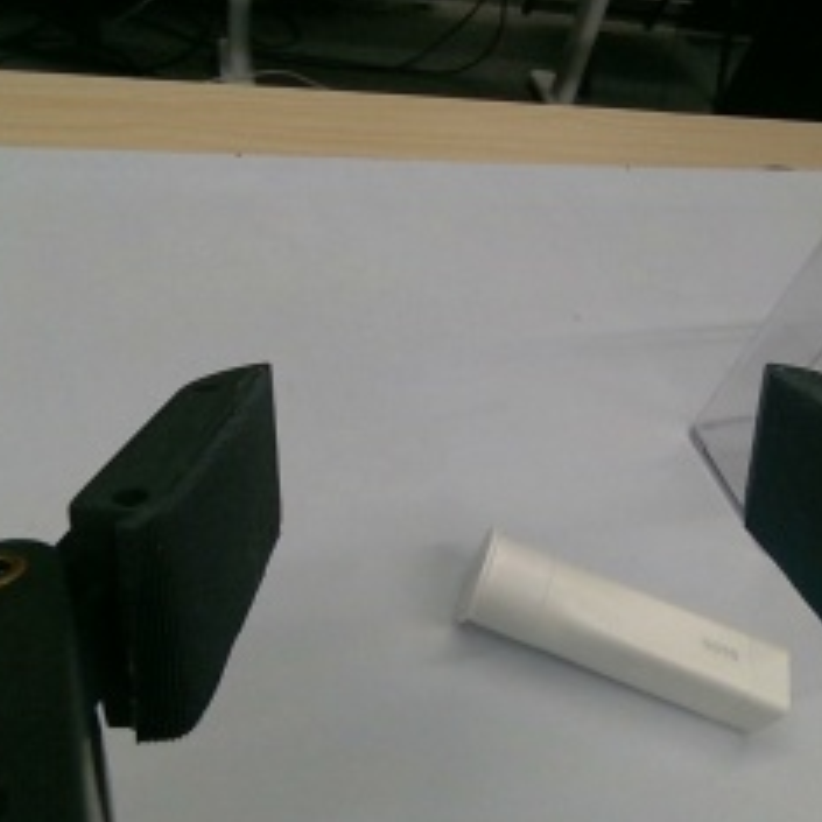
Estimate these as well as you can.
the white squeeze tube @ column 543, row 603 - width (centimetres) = 2
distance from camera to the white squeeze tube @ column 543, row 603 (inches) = 8
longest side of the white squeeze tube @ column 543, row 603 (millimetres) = 88
